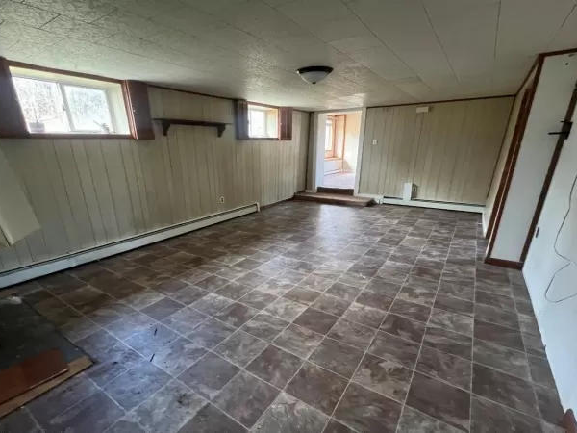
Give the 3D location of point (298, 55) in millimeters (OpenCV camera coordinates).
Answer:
(78, -1493, 2412)

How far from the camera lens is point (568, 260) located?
193 centimetres

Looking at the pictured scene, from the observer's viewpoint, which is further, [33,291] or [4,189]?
[33,291]

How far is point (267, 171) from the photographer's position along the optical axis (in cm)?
592

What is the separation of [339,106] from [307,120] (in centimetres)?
113

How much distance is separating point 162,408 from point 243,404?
462mm

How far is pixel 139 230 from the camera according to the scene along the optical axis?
11.9 feet

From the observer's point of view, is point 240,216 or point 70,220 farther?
point 240,216

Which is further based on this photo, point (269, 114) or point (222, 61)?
point (269, 114)

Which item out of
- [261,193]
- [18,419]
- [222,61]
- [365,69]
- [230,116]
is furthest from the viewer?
[261,193]

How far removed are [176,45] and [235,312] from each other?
2.32 meters

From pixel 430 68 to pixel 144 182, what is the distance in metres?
3.89

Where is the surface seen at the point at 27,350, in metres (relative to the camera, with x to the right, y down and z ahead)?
(-1.90, 0.97, 1.73)

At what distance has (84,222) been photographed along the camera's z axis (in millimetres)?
2997

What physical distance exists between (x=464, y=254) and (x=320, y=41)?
3.20 m

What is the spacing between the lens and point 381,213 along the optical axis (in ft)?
18.6

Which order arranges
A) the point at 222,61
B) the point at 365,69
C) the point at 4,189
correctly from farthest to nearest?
1. the point at 365,69
2. the point at 222,61
3. the point at 4,189

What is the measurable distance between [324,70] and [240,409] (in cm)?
301

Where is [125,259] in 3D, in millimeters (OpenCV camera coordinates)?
(-2163, 564, 3247)

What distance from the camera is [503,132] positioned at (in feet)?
17.0

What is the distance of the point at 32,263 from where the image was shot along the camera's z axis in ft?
8.56

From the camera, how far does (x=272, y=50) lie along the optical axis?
2286mm

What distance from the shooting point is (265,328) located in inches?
81.9
